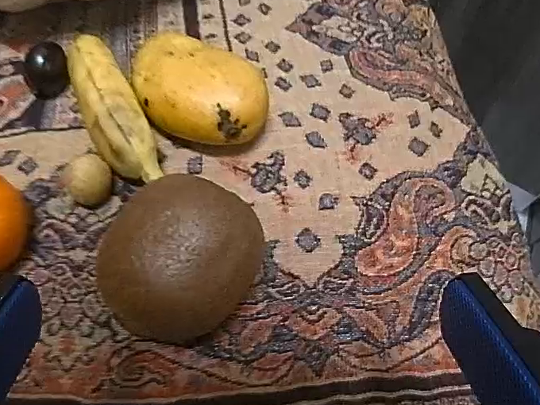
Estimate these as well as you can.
Q1. Scanning sideways across the image, starting from which edge, left or right, would the banana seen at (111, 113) turn up later?
A1. right

Q2. Suppose a robot must pull the banana, not push it, so it lines up with the image centre. Which side of the banana should the gripper hold, right or left?
A2. right

